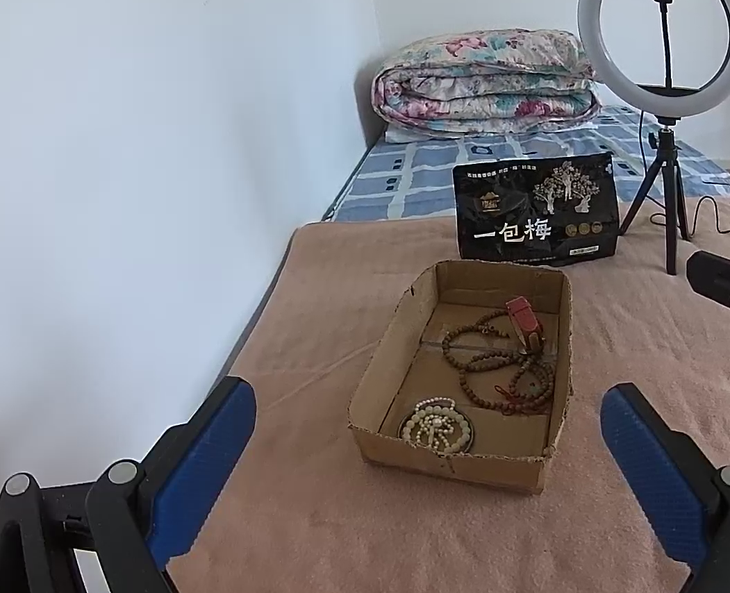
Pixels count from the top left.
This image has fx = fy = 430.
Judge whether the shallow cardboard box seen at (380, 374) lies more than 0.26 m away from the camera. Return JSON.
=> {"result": true}
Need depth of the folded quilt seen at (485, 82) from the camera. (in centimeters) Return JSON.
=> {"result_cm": 113.3}
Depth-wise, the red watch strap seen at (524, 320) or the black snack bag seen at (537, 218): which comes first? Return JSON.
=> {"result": "red watch strap"}
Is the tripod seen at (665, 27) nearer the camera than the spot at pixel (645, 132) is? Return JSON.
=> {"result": true}
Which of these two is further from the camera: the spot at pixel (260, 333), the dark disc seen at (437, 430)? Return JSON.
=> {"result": "spot at pixel (260, 333)"}
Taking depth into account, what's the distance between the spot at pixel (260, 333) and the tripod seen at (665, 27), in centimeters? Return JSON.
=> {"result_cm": 67.5}
